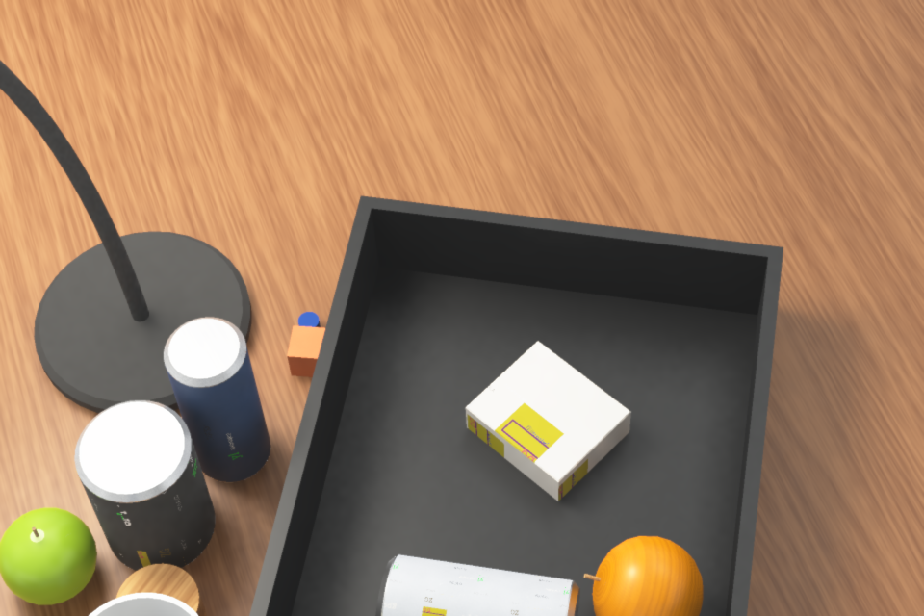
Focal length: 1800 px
how far the spot at pixel [552, 526] from the block at [304, 349]
(A) 1.4 feet
(B) 0.7 feet
Answer: B
How far back from the lens is the box at [548, 420]?
(A) 4.0 feet
(B) 9.9 feet
(C) 15.4 feet
(D) 6.3 feet
Answer: A
please estimate depth for the can at [145, 484]
(A) 1.6 feet
(B) 2.4 feet
(C) 3.7 feet
Answer: C
How far away does the block at [304, 349] sit from the point where this was shot?
(A) 15.4 feet
(B) 4.2 feet
(C) 8.0 feet
(D) 29.5 feet
Answer: B
If I'm looking through this camera, how far away is the spot at pixel [699, 377]?
(A) 13.7 feet
(B) 4.2 feet
(C) 7.6 feet
(D) 24.8 feet
Answer: B
Say whether the spot at pixel [703, 286] is located less than 3.1 feet from the camera that shot this.
(A) No
(B) Yes
Answer: A
Checking: how far is the spot at pixel [552, 526] from my camera right now?
(A) 2.0 feet
(B) 4.0 feet
Answer: B
Report the depth value at the spot at pixel [533, 567].
(A) 5.7 feet
(B) 8.2 feet
(C) 3.9 feet
Answer: C
